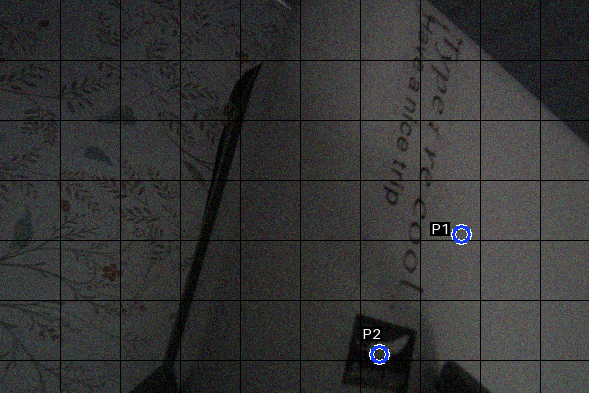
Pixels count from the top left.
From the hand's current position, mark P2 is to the right.
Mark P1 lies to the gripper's right.
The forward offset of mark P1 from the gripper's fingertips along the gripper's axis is 30 millimeters.
